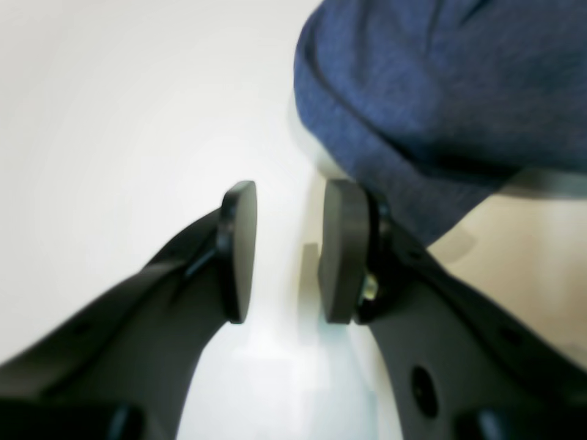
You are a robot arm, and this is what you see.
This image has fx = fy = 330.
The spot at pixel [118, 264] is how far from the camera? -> 18.3 centimetres
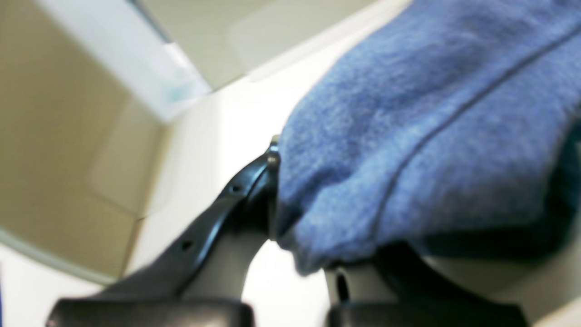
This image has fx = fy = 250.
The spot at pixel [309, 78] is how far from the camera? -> 45.4 centimetres
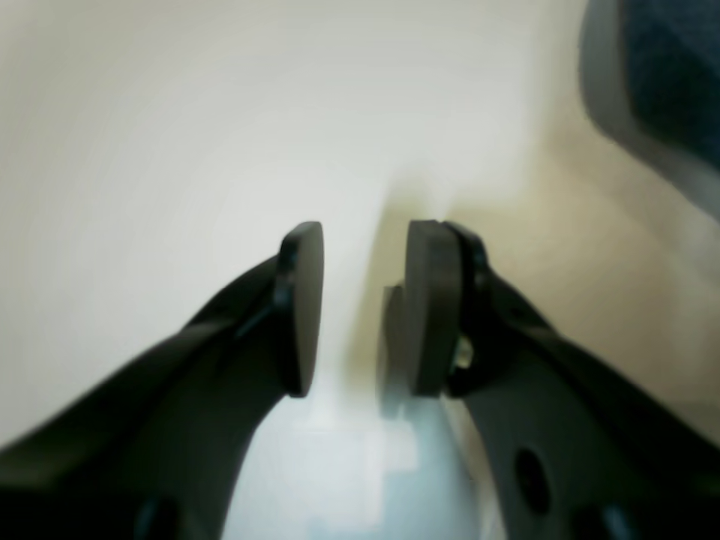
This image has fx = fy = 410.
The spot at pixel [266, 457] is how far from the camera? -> 15.3 centimetres
